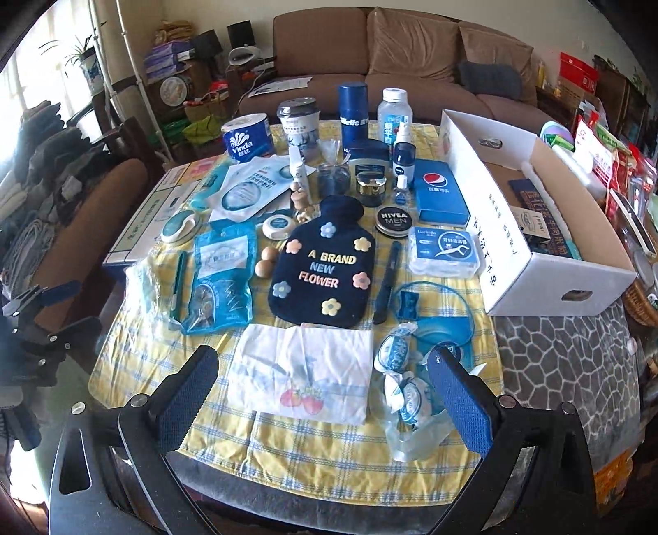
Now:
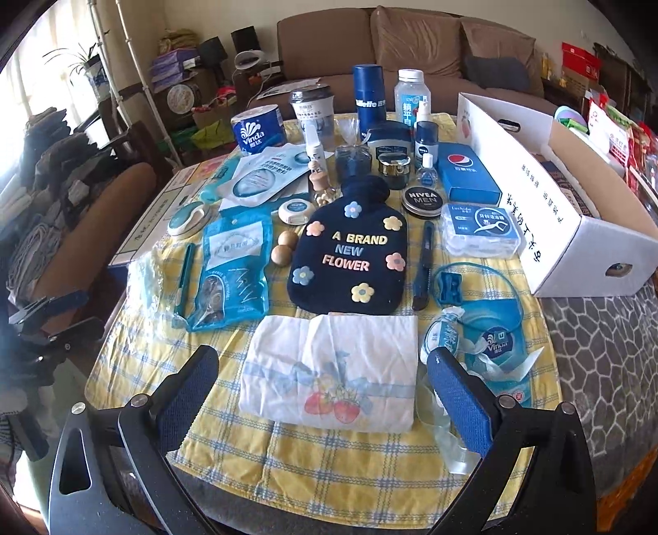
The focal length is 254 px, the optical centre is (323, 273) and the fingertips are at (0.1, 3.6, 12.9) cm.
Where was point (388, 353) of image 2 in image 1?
[347, 360]
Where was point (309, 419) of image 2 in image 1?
[283, 410]
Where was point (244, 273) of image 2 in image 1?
[232, 284]
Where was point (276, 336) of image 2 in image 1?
[257, 342]
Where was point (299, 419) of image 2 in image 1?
[276, 409]
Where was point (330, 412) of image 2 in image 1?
[300, 405]
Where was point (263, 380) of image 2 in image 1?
[247, 378]
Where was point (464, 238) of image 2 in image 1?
[425, 260]
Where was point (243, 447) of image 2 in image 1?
[231, 432]
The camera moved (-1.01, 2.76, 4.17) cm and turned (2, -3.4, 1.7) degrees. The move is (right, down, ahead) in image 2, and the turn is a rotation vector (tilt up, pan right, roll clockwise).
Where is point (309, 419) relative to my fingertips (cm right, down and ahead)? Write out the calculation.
In image 1: (283, 410)
Lens distortion: too large to triangulate
Depth ≈ 16.4 cm
Right of the camera ≈ -1.0 cm
Down from the camera ≈ 10.7 cm
Offset = (right, down, depth) - fingertips = (-1.0, 10.7, 16.4) - (0.1, 3.6, 12.9) = (-1.1, 7.1, 3.5) cm
If I closed now, would that point be between the fingertips? no
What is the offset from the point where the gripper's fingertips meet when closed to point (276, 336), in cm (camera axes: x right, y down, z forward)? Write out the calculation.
In image 1: (257, 342)
Lens distortion: too large to triangulate
Depth ≈ 20.5 cm
Right of the camera ≈ -3.9 cm
Down from the camera ≈ 5.3 cm
Offset = (right, down, depth) - fingertips = (-3.9, 5.3, 20.5) - (0.1, 3.6, 12.9) = (-4.0, 1.7, 7.6) cm
If I closed now, would that point be between the fingertips? no
